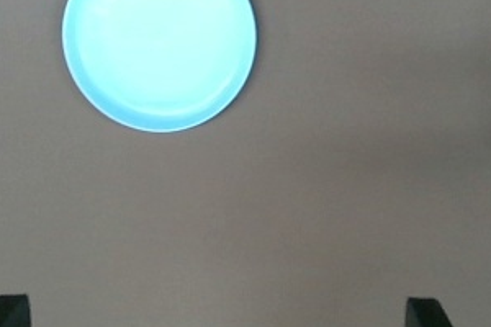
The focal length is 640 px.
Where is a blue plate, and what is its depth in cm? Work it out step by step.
Location: (157, 36)
Edges: (63, 35), (257, 35)
Apparent size = 257 - 63 = 194 px
True size ≈ 18.8 cm
Distance = focal length · true size / apparent size = 640 · 18.8 / 194 = 62.0 cm
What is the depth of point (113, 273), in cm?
67.1
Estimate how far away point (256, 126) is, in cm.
64.0
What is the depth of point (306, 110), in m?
0.64
